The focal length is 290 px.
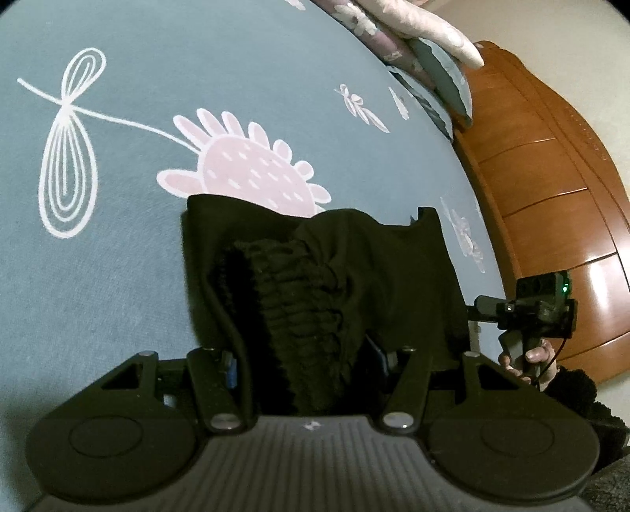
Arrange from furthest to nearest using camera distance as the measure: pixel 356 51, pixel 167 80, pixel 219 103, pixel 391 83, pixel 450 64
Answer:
pixel 450 64, pixel 391 83, pixel 356 51, pixel 219 103, pixel 167 80

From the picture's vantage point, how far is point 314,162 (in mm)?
253

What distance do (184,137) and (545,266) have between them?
987 millimetres

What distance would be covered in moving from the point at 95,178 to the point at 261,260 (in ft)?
0.31

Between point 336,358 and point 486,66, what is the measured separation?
5.535ft

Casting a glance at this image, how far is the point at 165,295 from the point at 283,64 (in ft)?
1.00

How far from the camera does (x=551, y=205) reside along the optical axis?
73.3cm

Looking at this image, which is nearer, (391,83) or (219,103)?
(219,103)

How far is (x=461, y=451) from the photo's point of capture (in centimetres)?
4.3

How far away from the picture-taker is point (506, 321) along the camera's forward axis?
303mm

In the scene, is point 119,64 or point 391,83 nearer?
point 119,64

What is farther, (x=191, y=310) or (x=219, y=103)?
(x=219, y=103)

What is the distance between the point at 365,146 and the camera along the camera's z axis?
353 mm

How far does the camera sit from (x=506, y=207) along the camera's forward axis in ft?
2.78

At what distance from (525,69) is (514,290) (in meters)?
1.17

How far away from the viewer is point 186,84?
0.17 metres

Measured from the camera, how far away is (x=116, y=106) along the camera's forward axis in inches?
4.95

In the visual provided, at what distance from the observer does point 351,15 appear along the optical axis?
0.66 meters

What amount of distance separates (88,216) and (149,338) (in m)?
0.06

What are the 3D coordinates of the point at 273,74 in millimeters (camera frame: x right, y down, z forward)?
(-41, -206, 266)

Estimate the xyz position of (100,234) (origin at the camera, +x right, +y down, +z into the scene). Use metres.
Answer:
(-0.095, -0.014, 0.107)

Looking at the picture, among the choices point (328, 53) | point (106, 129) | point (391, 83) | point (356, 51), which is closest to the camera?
point (106, 129)

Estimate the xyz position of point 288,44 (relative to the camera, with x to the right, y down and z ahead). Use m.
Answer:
(-0.033, -0.309, 0.325)
